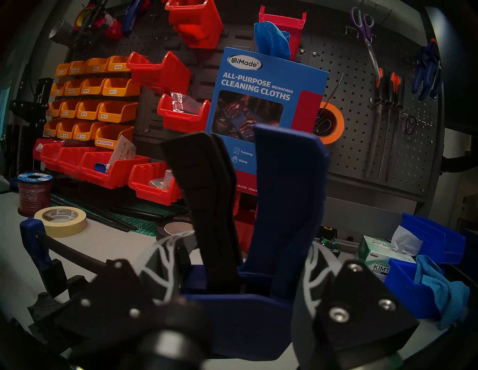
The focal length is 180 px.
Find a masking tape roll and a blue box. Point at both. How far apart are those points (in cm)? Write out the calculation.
Masking tape roll: pixel (58, 226), depth ~ 29.2 cm
Blue box: pixel (259, 87), depth ~ 28.9 cm
Gap across the image ~ 45.2 cm
Depth gap = 29.2 - 28.9 = 0.3 cm
Total distance = sqrt(gap across the image**2 + depth gap**2) = sqrt(45.2**2 + 0.3**2) = 45.2 cm
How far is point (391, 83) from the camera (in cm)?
40.9
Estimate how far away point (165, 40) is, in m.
0.509
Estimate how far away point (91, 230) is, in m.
0.357
